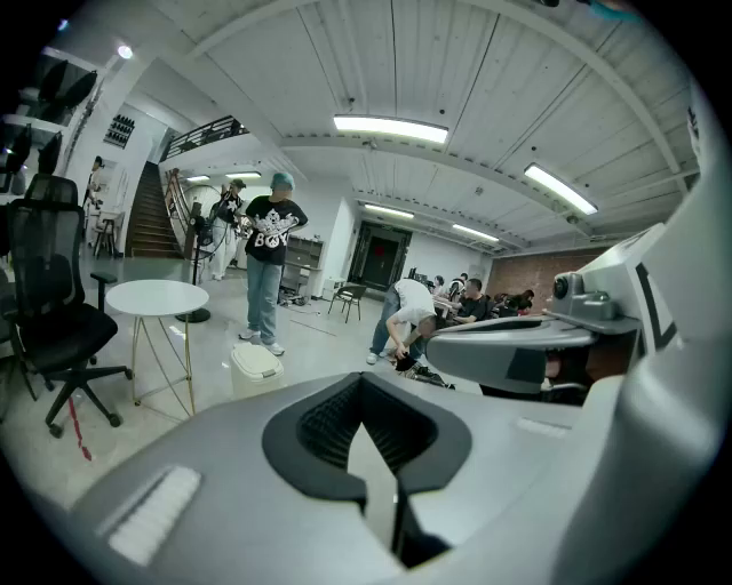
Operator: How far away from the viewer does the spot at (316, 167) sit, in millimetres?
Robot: Looks like 3191 millimetres.
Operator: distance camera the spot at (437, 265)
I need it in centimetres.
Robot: Somewhere near 474.3 centimetres.
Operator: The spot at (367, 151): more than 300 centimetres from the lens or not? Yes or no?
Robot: no
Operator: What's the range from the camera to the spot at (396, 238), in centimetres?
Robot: 487.5 centimetres or so.
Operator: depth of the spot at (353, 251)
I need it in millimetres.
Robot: Its depth is about 5036 millimetres.
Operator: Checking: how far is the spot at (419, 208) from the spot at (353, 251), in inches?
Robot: About 86.1 inches apart.
